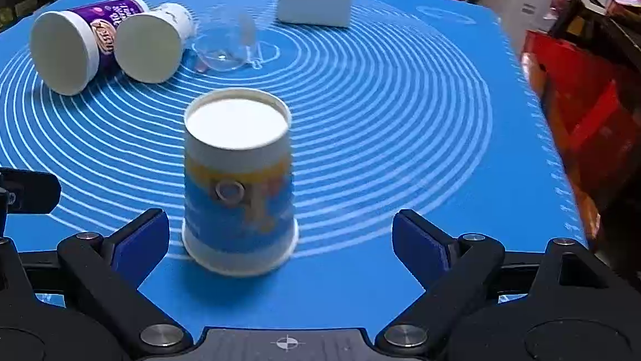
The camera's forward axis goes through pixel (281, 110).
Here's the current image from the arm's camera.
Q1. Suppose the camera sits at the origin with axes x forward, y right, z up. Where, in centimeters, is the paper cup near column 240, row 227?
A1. (19.7, -2.2, -5.1)

